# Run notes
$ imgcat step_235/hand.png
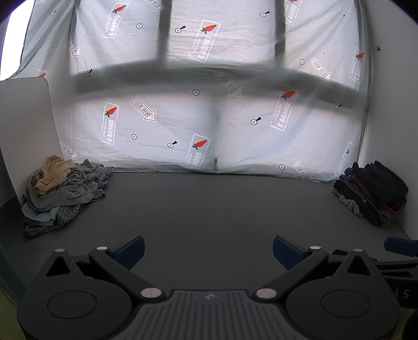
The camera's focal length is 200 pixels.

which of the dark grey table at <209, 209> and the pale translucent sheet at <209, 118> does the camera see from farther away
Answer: The pale translucent sheet
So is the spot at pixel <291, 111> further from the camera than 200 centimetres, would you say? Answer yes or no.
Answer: No
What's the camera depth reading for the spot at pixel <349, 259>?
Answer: ~7.4 centimetres
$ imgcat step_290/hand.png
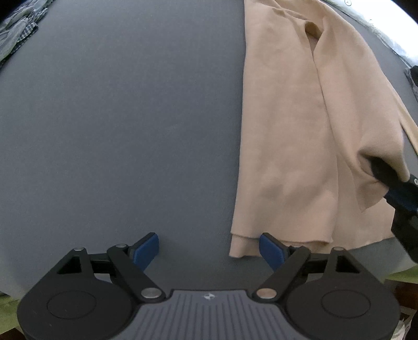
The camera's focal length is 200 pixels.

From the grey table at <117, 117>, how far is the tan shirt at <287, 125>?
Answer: ~15.1 centimetres
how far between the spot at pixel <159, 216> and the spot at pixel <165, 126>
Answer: ~7.5 centimetres
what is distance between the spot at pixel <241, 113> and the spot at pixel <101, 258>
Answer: ~15.7 centimetres
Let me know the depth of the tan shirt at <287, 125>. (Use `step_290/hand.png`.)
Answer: ~15.2 centimetres
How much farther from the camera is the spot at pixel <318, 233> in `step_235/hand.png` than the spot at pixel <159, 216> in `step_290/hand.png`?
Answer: 43.8 centimetres
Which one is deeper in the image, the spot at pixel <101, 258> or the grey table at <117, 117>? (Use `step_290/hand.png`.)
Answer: The grey table at <117, 117>
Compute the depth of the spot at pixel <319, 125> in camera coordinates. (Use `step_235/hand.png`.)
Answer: ~84.7 centimetres
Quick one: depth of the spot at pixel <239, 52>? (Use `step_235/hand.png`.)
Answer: ~69.5 centimetres
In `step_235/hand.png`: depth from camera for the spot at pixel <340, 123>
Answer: ~83.4 centimetres
